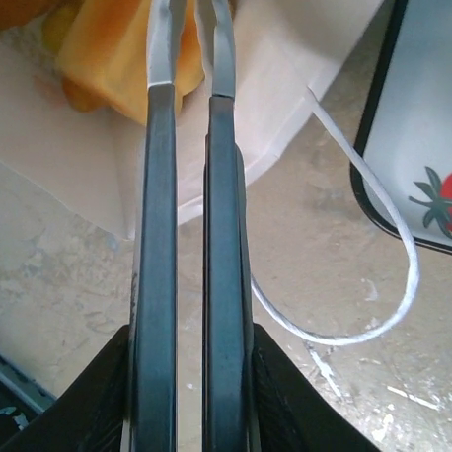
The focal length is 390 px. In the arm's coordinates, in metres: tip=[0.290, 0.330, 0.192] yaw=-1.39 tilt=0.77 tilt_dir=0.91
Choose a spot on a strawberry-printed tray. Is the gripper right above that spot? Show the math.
Strawberry-printed tray: pixel (429, 131)
Where the gripper would land: (348, 277)
Error right in the picture ≈ 0.049 m
Error up in the picture ≈ 0.086 m
Picture right, in the arm's axes = (cos(yaw), sin(yaw)) = (cos(-1.39), sin(-1.39)) = (0.180, -0.984)
Picture up, in the arm's axes = (-sin(yaw), cos(yaw)) = (0.984, 0.180)
Move = error right × picture right + error up × picture up = 0.049 × (0.180, -0.984) + 0.086 × (0.984, 0.180) = (0.093, -0.033) m
Goal = tip + move = (0.290, 0.330) + (0.093, -0.033) = (0.383, 0.297) m
Length of the move = √(0.093² + (-0.033)²) = 0.099 m
Lined up (within 0.02 m)? 0.099 ≥ 0.02, so no
